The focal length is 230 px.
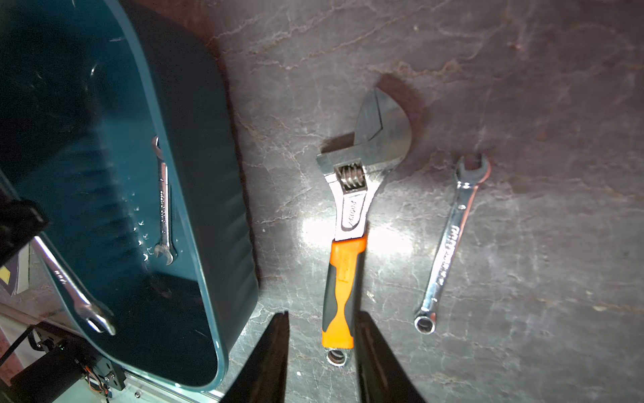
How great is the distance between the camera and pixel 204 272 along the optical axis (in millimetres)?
123

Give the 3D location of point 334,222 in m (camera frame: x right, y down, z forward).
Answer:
(0.011, 0.016, 0.164)

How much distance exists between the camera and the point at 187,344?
0.646 ft

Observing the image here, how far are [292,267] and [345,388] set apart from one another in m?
0.126

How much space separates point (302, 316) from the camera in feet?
0.664

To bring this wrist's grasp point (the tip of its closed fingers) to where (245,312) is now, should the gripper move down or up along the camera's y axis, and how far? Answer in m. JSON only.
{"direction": "down", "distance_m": 0.029}

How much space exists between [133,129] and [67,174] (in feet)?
0.202

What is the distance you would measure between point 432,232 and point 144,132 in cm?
23.5

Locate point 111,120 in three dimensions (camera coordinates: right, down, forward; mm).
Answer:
(-180, -63, 195)

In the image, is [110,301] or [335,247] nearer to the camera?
[335,247]

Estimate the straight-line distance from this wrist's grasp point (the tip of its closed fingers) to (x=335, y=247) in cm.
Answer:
6.3

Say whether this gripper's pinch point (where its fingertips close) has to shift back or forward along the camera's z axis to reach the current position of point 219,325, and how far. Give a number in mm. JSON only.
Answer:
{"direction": "forward", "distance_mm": 40}

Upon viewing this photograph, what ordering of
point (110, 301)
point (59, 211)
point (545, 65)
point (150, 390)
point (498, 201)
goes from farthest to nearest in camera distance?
point (150, 390), point (110, 301), point (59, 211), point (498, 201), point (545, 65)

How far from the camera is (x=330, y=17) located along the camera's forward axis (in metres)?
0.126

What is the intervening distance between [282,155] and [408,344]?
0.542 feet

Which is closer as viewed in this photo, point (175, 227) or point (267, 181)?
point (267, 181)

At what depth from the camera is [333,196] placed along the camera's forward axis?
0.482ft

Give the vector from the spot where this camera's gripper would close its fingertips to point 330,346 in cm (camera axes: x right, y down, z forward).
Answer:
(1.0, 6.2, 9.0)

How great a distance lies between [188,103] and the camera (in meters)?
0.115

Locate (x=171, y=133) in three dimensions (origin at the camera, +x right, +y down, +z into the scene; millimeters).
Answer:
(-67, -28, 103)

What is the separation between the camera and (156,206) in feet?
0.697

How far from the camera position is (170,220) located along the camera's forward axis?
8.37 inches

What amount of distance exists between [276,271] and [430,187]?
136 millimetres

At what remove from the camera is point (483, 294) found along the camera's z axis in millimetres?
146

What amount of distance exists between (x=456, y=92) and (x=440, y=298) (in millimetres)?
122

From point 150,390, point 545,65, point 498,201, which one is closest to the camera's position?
point 545,65

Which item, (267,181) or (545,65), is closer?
(545,65)
